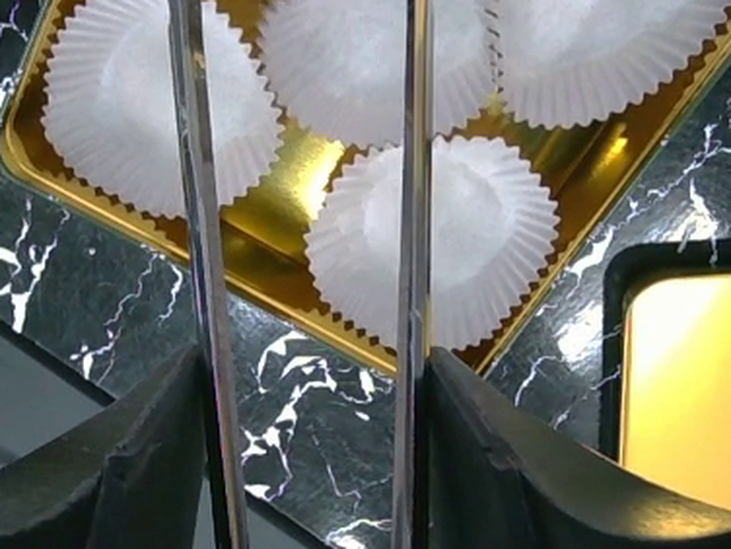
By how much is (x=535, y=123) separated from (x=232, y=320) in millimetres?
140

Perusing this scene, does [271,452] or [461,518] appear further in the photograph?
[271,452]

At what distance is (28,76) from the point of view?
22.3cm

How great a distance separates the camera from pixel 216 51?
0.225m

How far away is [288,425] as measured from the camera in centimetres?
32.0

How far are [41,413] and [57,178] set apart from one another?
13.1 centimetres

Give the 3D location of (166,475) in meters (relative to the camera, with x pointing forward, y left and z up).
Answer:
(0.107, 0.028, -0.029)

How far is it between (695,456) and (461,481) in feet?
0.803

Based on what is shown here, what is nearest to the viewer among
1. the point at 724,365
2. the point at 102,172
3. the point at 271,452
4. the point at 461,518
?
the point at 461,518

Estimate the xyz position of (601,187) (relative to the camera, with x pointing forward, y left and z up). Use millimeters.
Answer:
(234, -71, 26)

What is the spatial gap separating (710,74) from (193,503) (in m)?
0.179

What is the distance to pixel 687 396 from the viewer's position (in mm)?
303

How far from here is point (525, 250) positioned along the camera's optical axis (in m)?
0.245

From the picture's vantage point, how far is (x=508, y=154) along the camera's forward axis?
23.5 centimetres

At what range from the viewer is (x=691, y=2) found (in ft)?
0.705

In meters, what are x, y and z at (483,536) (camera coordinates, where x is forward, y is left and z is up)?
(0.093, -0.014, -0.032)

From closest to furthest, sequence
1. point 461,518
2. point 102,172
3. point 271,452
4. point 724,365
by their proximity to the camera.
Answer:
point 461,518 → point 102,172 → point 724,365 → point 271,452

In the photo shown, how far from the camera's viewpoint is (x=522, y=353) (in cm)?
30.0

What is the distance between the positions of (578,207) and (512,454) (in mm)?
163

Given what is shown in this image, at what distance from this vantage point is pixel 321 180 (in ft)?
0.897

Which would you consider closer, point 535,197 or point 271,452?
point 535,197

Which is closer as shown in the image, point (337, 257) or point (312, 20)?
point (312, 20)

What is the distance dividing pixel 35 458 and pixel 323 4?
168mm
